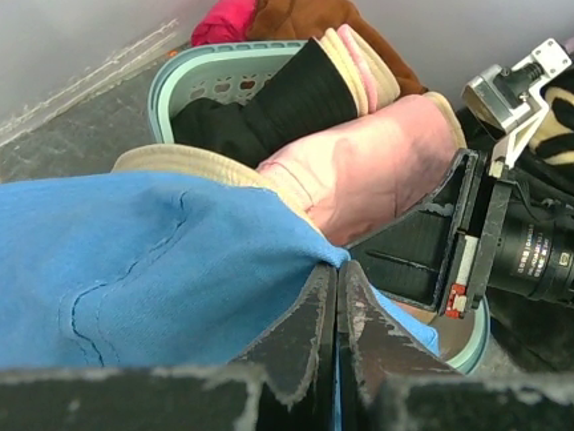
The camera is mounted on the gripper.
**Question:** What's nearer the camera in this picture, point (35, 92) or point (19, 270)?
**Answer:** point (19, 270)

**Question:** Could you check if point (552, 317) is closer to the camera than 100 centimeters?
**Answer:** yep

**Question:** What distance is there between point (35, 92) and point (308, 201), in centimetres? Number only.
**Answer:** 32.7

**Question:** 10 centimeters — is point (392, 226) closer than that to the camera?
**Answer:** nope

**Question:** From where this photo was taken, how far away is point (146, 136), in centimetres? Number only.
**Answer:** 56.0

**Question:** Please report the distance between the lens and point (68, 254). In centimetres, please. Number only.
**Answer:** 18.1

